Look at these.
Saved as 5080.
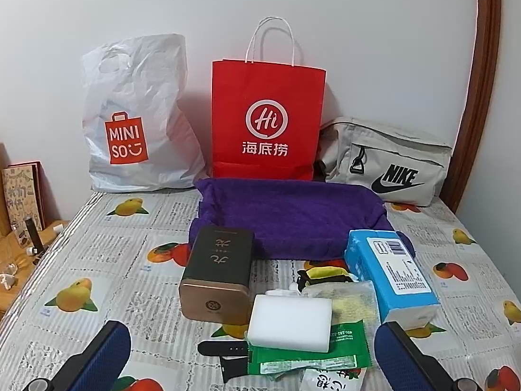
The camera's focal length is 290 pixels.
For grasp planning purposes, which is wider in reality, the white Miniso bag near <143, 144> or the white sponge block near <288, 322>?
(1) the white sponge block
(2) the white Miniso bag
2
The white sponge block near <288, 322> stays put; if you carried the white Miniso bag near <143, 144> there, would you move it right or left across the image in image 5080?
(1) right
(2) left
1
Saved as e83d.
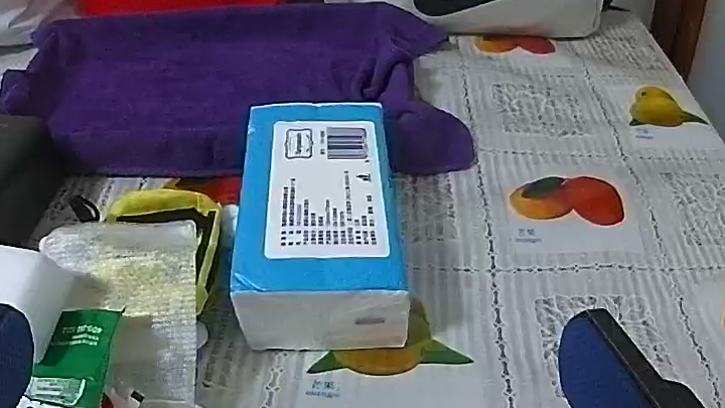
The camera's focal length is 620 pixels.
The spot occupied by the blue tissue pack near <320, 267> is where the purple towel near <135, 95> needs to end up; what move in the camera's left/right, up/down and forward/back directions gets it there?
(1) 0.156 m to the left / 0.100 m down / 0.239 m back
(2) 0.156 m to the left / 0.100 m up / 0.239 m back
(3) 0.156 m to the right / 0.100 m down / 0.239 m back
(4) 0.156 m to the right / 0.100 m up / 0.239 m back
3
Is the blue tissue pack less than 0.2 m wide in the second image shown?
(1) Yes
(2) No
1
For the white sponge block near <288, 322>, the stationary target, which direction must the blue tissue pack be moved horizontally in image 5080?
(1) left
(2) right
1
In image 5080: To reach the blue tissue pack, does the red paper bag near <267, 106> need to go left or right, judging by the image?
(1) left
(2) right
2
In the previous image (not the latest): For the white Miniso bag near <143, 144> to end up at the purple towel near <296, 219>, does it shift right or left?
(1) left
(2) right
2
